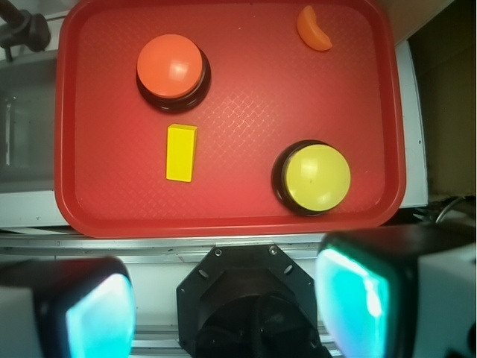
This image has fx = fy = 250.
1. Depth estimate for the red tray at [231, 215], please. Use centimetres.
About 28.3 cm.
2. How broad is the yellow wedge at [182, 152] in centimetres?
About 3.0 cm.
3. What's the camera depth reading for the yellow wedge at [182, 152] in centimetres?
About 27.4 cm.
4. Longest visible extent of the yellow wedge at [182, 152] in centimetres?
About 6.1 cm.
